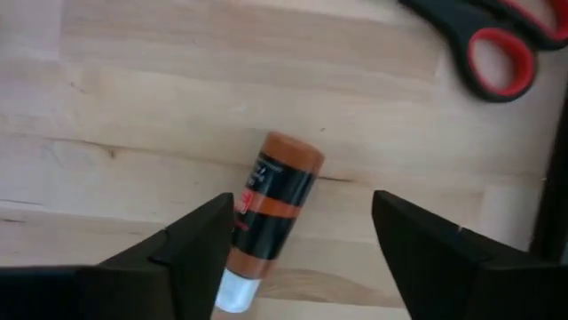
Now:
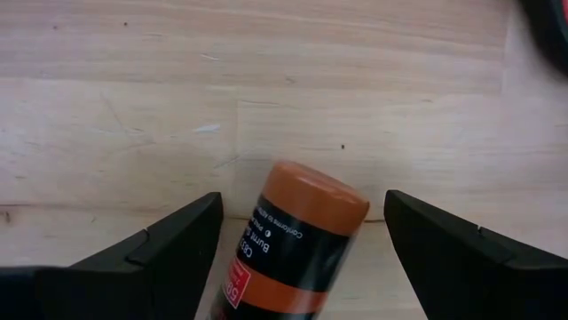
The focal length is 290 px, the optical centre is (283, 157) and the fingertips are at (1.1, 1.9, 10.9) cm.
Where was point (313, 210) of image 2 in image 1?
[290, 159]
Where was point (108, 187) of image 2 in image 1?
[173, 140]
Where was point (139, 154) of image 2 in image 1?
[193, 121]
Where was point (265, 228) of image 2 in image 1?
[262, 167]
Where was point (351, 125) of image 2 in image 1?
[328, 116]
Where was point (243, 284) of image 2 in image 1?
[248, 200]
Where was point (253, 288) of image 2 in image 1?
[255, 202]
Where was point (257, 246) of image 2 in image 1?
[257, 178]
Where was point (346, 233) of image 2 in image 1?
[309, 171]
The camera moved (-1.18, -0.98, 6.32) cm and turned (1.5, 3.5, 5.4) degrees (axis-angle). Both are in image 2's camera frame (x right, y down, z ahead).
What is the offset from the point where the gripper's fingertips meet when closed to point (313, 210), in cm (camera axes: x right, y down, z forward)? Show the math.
In image 1: (290, 159)
Lens distortion: small
With the camera's turn undone = (290, 159) rotated by (-1.5, -3.5, -5.4) degrees = (273, 167)
Disparity in y = 167 - 210 = -43 px
Pixels from centre = 167 - 157 = 10 px
Depth = (focal length · move down - pixels from centre · move ahead) / disparity = (290 · (-0.98) - 10 · 6.32) / (-43) = (-284.2 - 63.2) / (-43) = -347.4 / (-43) = 8.1 cm
Right of the camera = (x - centre x) · depth / focal length = (313 - 283) · 8.1 / 290 = 0.8 cm
Down from the camera = (y - centre y) · depth / focal length = (210 - 157) · 8.1 / 290 = 1.5 cm
Offset = (right, down, depth) - fingertips = (0.8, 1.5, 8.1) - (1.1, 1.9, 10.9) = (-0.3, -0.4, -2.8) cm
Would the fingertips close on that exact spot? maybe
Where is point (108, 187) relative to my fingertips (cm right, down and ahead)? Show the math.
In image 1: (173, 140)
Lens distortion: small
With the camera's turn undone = (173, 140) rotated by (-1.5, -3.5, -5.4) degrees = (152, 159)
Disparity in x = 152 - 108 = 44 px
Pixels from centre = 152 - 283 = -131 px
Depth = (focal length · move right - pixels from centre · move ahead) / disparity = (290 · (-1.18) - (-131) · 6.32) / 44 = (-342.2 - (-827.92)) / 44 = 485.72 / 44 = 11.0 cm
Right of the camera = (x - centre x) · depth / focal length = (108 - 283) · 11.0 / 290 = -6.6 cm
Down from the camera = (y - centre y) · depth / focal length = (187 - 157) · 11.0 / 290 = 1.1 cm
Offset = (right, down, depth) - fingertips = (-6.6, 1.1, 11.0) - (1.1, 1.9, 10.9) = (-7.7, -0.8, 0.1) cm
Would the fingertips close on that exact spot? no
